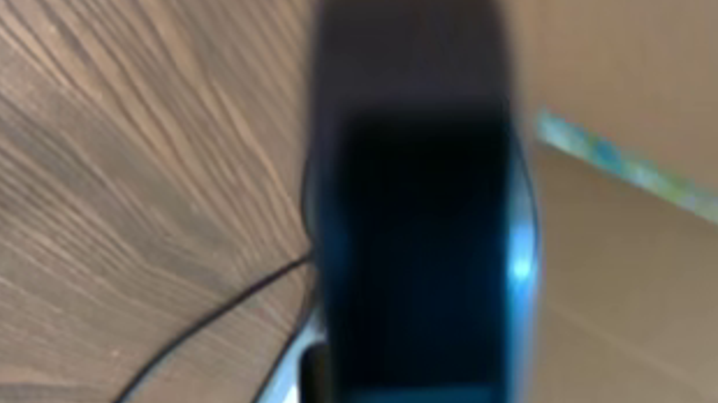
Question: The spot at (624, 158) or the spot at (5, 89): which one is farther away from the camera? Answer in JSON.
Answer: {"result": "spot at (624, 158)"}

Question: Depth to the spot at (628, 394), please. [metres] Answer in JSON.
Answer: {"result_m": 0.940}

Question: Is the spot at (269, 272) nearer to the point the photo was taken from than the spot at (158, 72)? Answer in JSON.
Answer: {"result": false}

Question: So which is further, the spot at (204, 288) or the spot at (258, 397)? Answer in JSON.
Answer: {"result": "spot at (258, 397)"}

